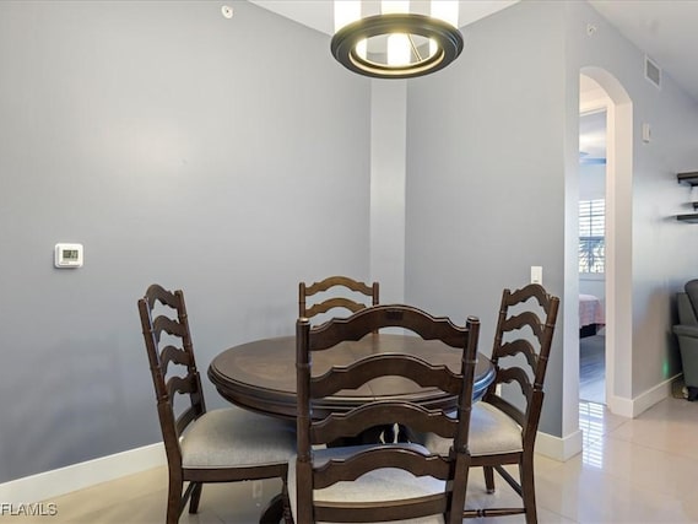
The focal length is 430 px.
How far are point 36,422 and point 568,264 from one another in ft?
9.22

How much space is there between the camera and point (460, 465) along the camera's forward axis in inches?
46.0

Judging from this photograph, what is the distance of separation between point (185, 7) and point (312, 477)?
2.52 meters

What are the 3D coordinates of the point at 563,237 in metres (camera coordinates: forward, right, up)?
(2.43, 1.22, 0.14)

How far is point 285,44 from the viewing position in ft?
9.40

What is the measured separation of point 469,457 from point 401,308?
465 mm

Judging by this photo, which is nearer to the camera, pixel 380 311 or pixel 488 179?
pixel 380 311

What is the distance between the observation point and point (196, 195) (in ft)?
8.23

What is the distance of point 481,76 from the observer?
2.86 metres

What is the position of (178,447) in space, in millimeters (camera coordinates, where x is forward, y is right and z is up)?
(1537, -593, -646)

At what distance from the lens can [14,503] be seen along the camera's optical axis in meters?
1.97

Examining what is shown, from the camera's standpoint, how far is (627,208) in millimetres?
3079

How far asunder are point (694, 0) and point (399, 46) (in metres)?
2.10

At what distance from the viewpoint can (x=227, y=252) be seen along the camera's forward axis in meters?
2.62

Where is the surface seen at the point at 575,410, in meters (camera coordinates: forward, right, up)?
(2.52, 1.34, -0.88)

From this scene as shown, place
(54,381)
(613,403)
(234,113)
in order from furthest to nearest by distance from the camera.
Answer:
(613,403) > (234,113) > (54,381)

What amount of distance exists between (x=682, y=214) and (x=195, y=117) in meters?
4.08

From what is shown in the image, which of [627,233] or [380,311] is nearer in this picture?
[380,311]

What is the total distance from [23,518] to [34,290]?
0.98 meters

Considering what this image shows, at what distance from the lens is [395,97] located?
132 inches

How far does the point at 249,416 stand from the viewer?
179 centimetres

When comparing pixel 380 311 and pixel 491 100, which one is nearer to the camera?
pixel 380 311

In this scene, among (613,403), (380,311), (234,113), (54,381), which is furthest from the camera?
(613,403)
